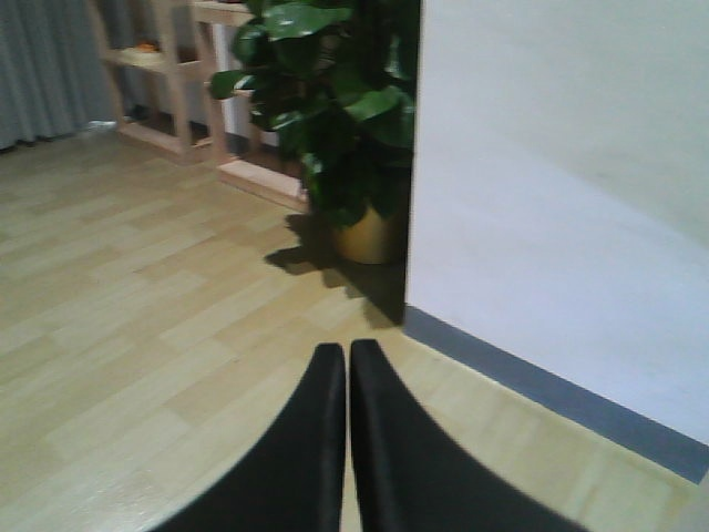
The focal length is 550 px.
Estimate the camera's range to point 273,307. Report lengths in metres.
About 1.73 m.

Judging by depth only, is point 567,220 nearer to the viewer than point 33,278?
yes

Is the distance from the camera to point 299,493 greater than the distance to point 424,266?
no

What is the distance between the camera and point 75,395? Report lengths in metres.
Looks like 1.39 m.

Compute the depth of point 552,382 in camera coordinates. Report lengths in metres.
Approximately 1.32 m.

